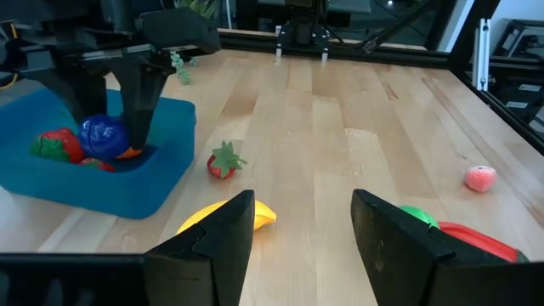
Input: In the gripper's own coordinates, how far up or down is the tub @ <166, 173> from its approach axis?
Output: The up/down move of the end effector in its own frame that lines it up with the tub @ <166, 173> is 0.051 m down.
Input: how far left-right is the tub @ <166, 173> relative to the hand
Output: Relative to the jaws, the side-to-side position of the tub @ <166, 173> is 0.115 m left.
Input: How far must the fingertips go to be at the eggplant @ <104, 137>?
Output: The gap between the jaw tips and the eggplant @ <104, 137> is about 0.185 m.
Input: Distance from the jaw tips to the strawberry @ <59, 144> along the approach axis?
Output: The strawberry @ <59, 144> lies ahead of the gripper tips, along the gripper axis, by 0.170 m.
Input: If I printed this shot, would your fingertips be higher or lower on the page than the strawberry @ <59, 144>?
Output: In the shot, the fingertips appear lower than the strawberry @ <59, 144>.
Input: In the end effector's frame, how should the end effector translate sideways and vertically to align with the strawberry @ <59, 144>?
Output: The in-plane displacement from the gripper axis to the strawberry @ <59, 144> amounts to 0.233 m left and 0.030 m down.
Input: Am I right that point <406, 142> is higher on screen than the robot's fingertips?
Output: Yes.
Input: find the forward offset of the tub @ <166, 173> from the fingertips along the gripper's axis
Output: In the pointing direction, the distance still to close between the jaws and the tub @ <166, 173> is 0.146 m.
